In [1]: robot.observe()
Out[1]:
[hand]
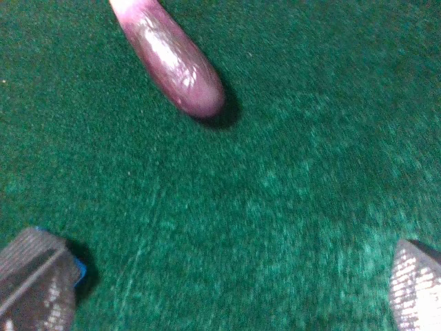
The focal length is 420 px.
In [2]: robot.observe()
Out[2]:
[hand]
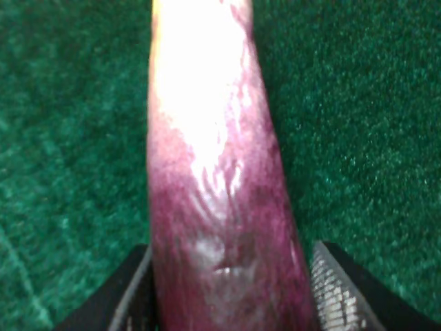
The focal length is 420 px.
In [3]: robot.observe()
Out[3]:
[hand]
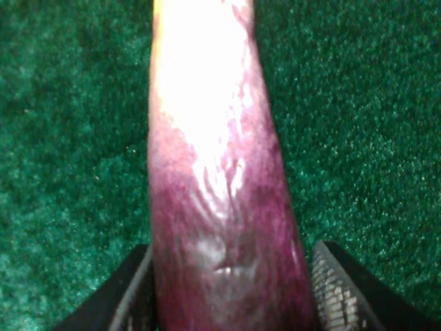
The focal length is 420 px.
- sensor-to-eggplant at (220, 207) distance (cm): 9
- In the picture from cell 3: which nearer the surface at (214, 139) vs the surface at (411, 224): surface at (214, 139)
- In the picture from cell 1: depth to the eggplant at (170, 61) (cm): 31
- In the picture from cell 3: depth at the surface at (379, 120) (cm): 13
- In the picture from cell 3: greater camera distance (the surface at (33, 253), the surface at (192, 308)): surface at (33, 253)
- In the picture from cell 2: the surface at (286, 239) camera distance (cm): 9
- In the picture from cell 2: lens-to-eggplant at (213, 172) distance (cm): 9
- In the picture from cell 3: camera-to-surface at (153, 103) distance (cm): 10
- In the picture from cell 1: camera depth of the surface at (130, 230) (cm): 34
